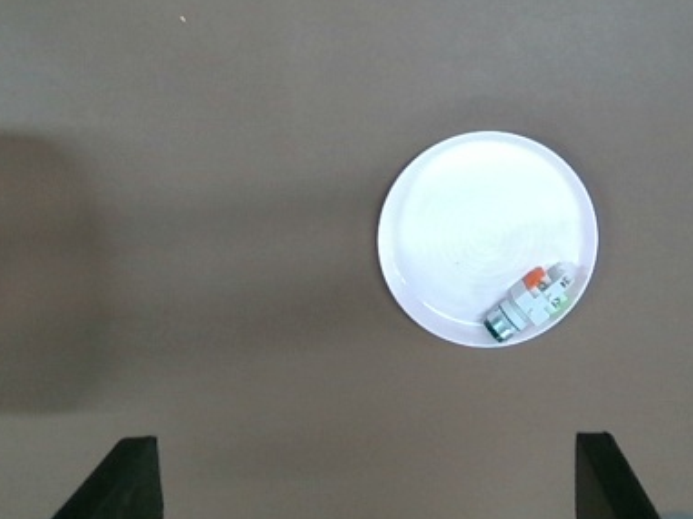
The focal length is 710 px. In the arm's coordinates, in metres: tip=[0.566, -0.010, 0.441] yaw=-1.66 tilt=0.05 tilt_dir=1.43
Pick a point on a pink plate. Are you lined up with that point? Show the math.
Pink plate: pixel (457, 224)
Going straight down, the gripper lands at: (422, 201)
Error right in the picture ≈ 0.030 m
Error up in the picture ≈ -0.021 m
Picture right, in the arm's axes = (cos(yaw), sin(yaw)) = (cos(-1.66), sin(-1.66)) = (-0.089, -0.996)
Picture up, in the arm's axes = (-sin(yaw), cos(yaw)) = (0.996, -0.089)
Move = error right × picture right + error up × picture up = 0.030 × (-0.089, -0.996) + (-0.021) × (0.996, -0.089) = (-0.024, -0.028) m
Target = tip + move = (0.566, -0.010) + (-0.024, -0.028) = (0.542, -0.038) m
Length of the move = √((-0.024)² + (-0.028)²) = 0.037 m
Lined up (within 0.02 m)? 0.037 ≥ 0.02, so no
